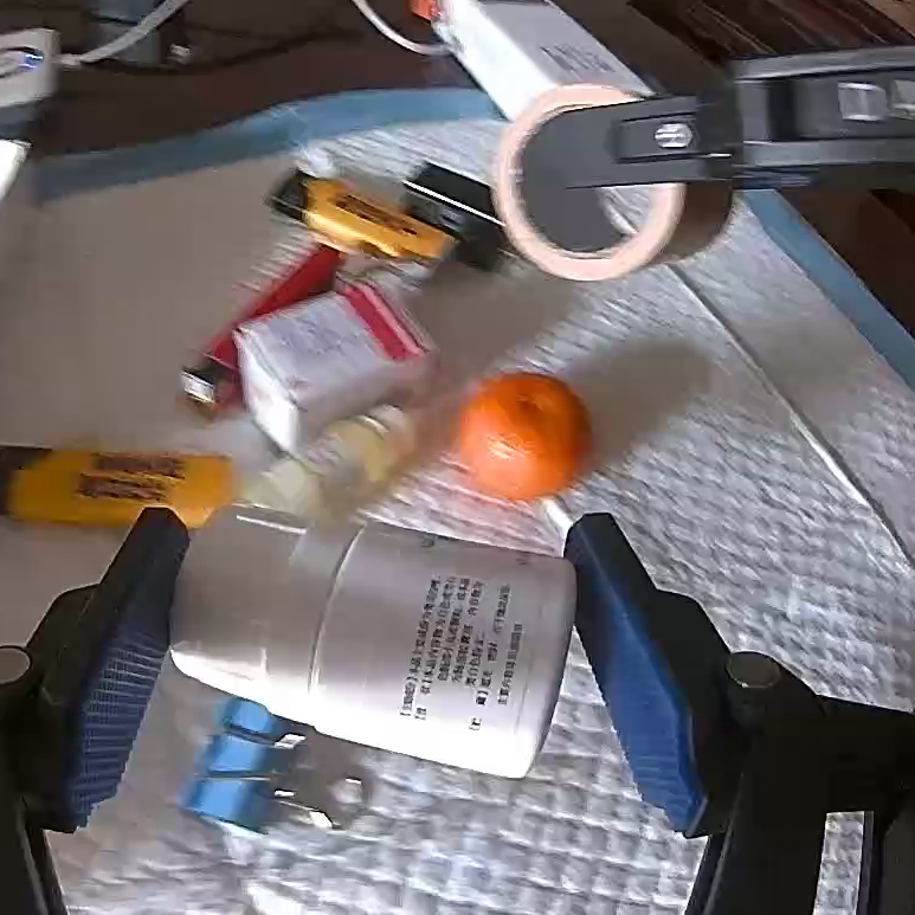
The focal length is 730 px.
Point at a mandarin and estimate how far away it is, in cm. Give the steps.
Position in the image: (523, 436)
Opposite edges: (453, 437), (591, 437)
Size in the image = 591 - 453 = 138 px
Real size ≈ 4.1 cm
Depth = focal length * real size / size in the image = 730 * 4.1 / 138 = 21.7 cm
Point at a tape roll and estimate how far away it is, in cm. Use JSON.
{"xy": [592, 197], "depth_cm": 16.6}
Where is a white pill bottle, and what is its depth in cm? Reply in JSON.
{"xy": [385, 646], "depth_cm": 9.5}
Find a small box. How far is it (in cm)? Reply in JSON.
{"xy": [326, 356], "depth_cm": 21.2}
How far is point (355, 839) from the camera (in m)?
0.150
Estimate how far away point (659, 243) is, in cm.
15.3
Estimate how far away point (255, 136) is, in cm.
33.9
